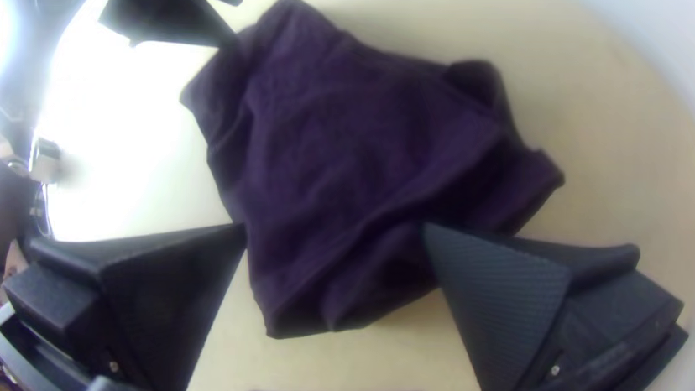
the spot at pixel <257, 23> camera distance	0.207 m
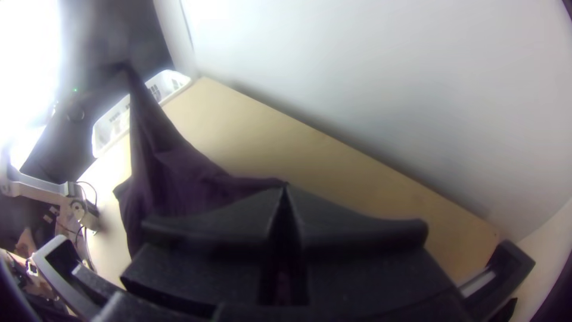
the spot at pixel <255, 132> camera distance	0.569 m
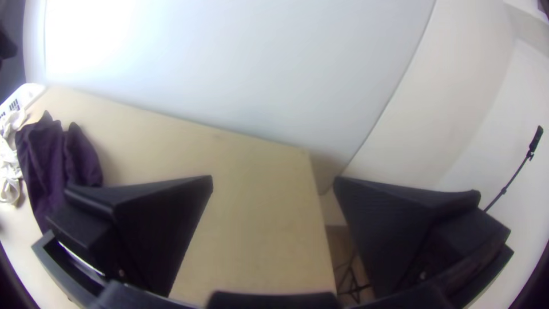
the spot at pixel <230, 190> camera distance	0.452 m
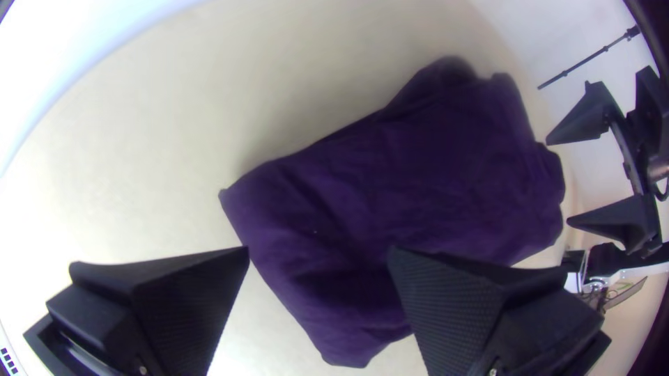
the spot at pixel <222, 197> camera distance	0.148 m
